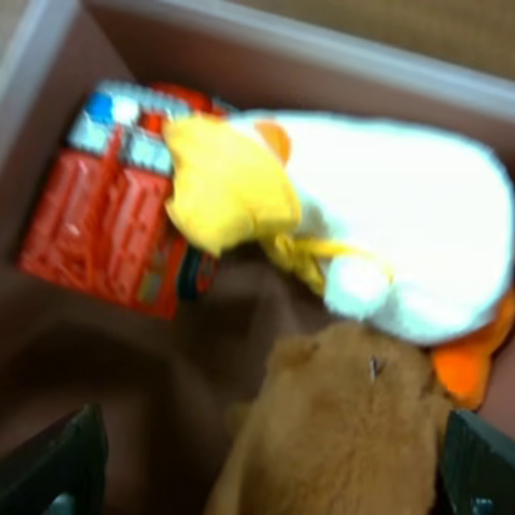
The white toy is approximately 61 mm in width.
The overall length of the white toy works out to 116 mm.
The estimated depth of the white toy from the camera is 150 mm.
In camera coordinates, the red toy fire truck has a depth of 152 mm.
